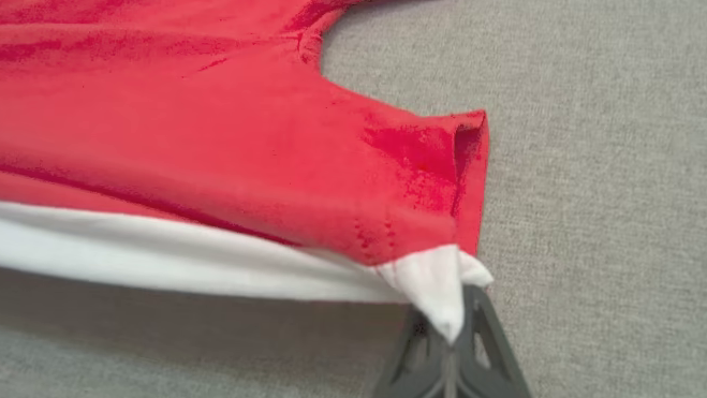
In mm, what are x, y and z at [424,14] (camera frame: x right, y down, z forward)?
(34, -87, 259)

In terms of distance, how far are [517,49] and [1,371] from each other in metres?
0.220

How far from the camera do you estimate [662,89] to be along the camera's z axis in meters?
0.194

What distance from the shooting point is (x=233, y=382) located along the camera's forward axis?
151mm

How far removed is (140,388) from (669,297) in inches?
6.10

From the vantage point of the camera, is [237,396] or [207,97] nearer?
[237,396]

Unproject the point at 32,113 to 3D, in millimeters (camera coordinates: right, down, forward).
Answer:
(-114, -30, 210)

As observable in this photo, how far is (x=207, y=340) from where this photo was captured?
0.534 feet

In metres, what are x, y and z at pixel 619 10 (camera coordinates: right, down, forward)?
(0.121, -0.087, 0.237)

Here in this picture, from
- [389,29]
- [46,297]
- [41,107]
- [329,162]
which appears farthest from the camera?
[389,29]

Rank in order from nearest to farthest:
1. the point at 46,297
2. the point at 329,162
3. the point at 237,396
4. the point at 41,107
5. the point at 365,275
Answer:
the point at 365,275, the point at 237,396, the point at 329,162, the point at 46,297, the point at 41,107

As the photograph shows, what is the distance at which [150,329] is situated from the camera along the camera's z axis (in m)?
0.170

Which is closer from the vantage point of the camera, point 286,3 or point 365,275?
point 365,275

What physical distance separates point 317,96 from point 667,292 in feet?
0.447

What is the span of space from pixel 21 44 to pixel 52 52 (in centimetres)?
1.1

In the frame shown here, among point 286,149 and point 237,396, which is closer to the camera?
point 237,396

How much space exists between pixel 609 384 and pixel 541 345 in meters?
0.020

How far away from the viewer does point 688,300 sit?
0.137 metres

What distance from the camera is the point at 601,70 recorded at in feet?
0.682

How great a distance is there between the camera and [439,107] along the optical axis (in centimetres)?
20.8

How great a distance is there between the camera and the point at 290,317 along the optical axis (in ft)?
0.529

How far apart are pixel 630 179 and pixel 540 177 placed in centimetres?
3.0

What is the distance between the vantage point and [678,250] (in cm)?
14.8
